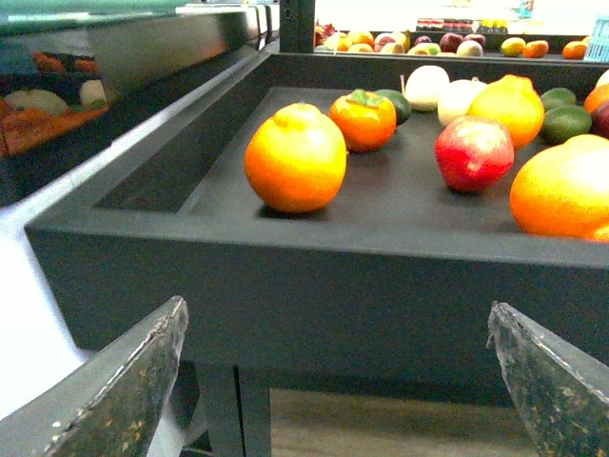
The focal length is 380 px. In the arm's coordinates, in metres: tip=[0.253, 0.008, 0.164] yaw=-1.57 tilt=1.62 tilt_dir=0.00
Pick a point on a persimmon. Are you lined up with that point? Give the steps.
Persimmon: pixel (364, 119)
Going straight down, the gripper lands at: (330, 391)
Error right in the image ~ 0.067 m
Error up in the image ~ 0.383 m
Image right, in the arm's axes = (cos(yaw), sin(yaw)) = (cos(-1.57), sin(-1.57)) = (0.001, -1.000)
Image up, in the arm's axes = (-sin(yaw), cos(yaw)) = (1.000, 0.001)
Move = error right * image right + error up * image up = 0.067 * (0.001, -1.000) + 0.383 * (1.000, 0.001) = (0.383, -0.067) m
New position = tip + move = (0.253, 0.008) + (0.383, -0.067) = (0.636, -0.059) m
Distance to move = sqrt(0.383**2 + (-0.067)**2) = 0.389 m
Lined up (within 0.02 m)? 0.389 >= 0.02, so no
